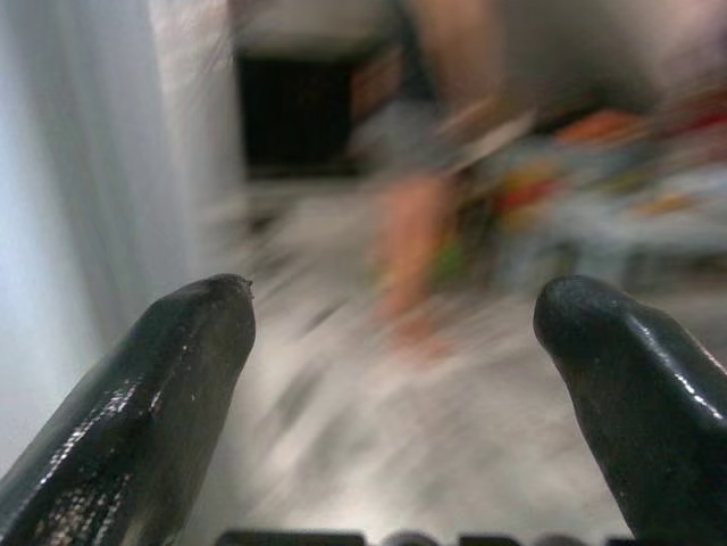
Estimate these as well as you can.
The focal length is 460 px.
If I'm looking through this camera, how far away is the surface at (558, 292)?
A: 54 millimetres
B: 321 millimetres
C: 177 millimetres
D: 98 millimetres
D
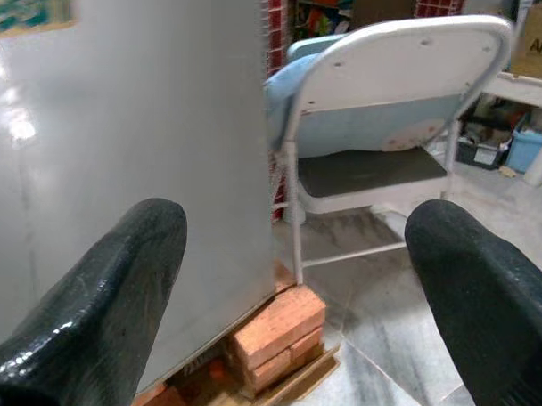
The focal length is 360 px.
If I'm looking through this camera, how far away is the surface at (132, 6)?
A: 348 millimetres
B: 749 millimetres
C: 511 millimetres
A
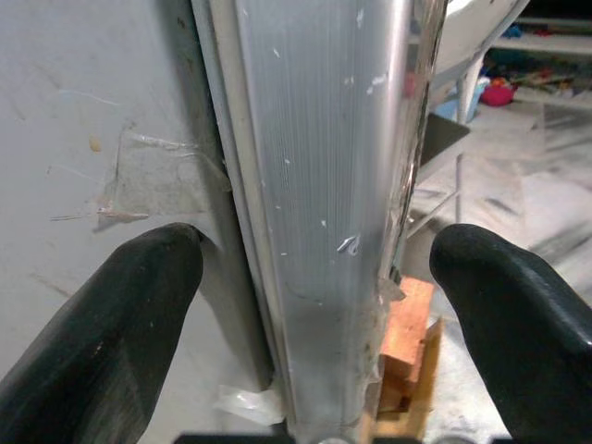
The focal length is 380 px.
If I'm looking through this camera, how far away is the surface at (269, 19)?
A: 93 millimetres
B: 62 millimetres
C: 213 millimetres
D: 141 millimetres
B
